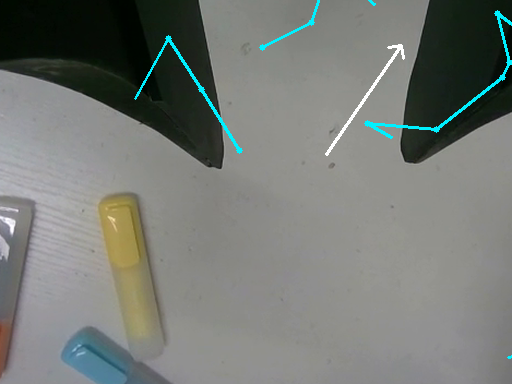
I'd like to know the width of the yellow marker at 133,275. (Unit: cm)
It's about 2.4 centimetres across.
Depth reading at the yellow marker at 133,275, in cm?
28.7 centimetres or so.
